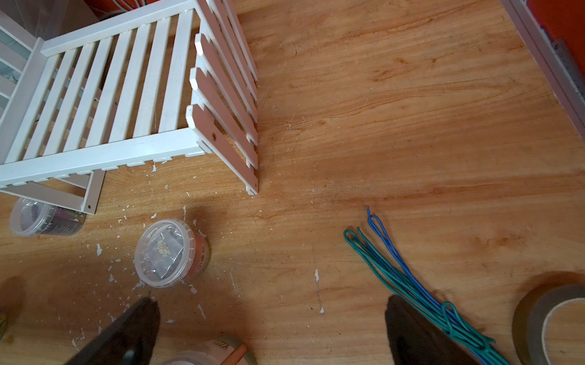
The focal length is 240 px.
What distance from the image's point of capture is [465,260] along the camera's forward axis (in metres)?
0.259

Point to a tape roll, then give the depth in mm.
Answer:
(526, 331), 222 mm

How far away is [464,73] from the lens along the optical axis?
32.7 centimetres

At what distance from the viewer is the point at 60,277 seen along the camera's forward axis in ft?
1.102

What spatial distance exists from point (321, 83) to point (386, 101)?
0.096 meters

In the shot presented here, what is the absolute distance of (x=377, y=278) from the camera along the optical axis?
26.8 centimetres

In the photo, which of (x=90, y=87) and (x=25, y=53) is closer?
(x=90, y=87)

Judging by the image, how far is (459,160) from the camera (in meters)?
0.293

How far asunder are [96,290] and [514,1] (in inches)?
28.41

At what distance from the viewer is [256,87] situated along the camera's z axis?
37.4cm

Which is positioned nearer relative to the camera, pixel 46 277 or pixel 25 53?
pixel 25 53

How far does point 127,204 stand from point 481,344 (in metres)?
0.457

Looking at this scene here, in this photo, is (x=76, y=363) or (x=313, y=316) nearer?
(x=76, y=363)

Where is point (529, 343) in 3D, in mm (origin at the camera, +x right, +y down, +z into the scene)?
(193, 123, 218)

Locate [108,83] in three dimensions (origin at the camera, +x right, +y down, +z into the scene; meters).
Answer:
(-0.223, -0.112, 0.261)

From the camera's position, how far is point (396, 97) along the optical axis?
1.091 feet

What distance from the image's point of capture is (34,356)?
11.94 inches

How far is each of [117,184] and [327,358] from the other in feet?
1.280
